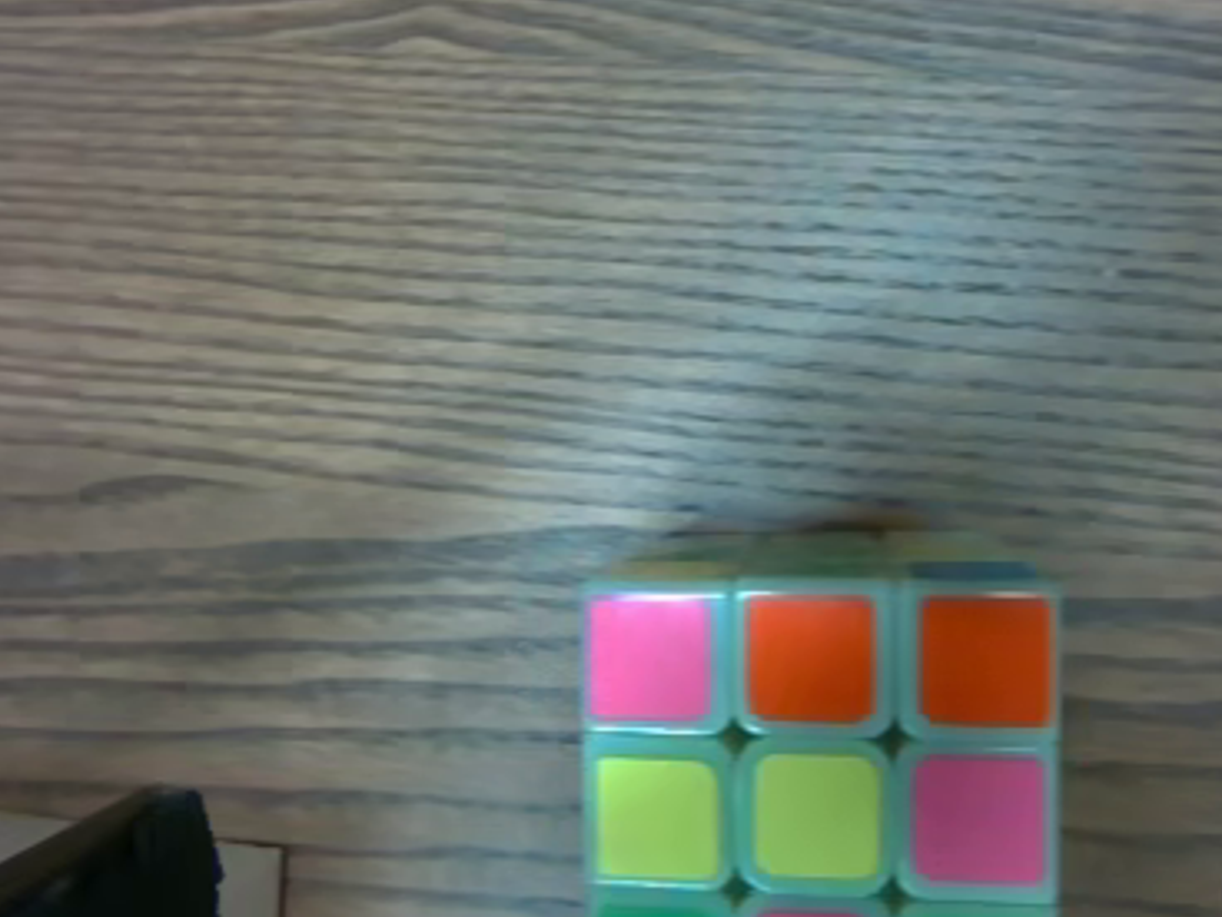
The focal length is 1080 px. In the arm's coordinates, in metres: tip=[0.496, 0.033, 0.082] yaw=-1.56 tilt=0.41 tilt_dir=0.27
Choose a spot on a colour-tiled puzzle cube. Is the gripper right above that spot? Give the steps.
Colour-tiled puzzle cube: at (818, 662)
Where the gripper would land: (737, 747)
Gap right in the image: about 0.009 m
Gap up in the image: about 0.011 m
Image right, in the arm's axes = (cos(yaw), sin(yaw)) = (cos(-1.56), sin(-1.56)) = (0.011, -1.000)
Image up, in the arm's axes = (-sin(yaw), cos(yaw)) = (1.000, 0.011)
Move = gap right * image right + gap up * image up = 0.009 * (0.011, -1.000) + 0.011 * (1.000, 0.011) = (0.011, -0.009) m
Target = tip + move = (0.496, 0.033) + (0.011, -0.009) = (0.507, 0.024) m
Length of the move = sqrt(0.011^2 + (-0.009)^2) = 0.014 m
Lined up (within 0.02 m)? 0.014 < 0.02, so yes
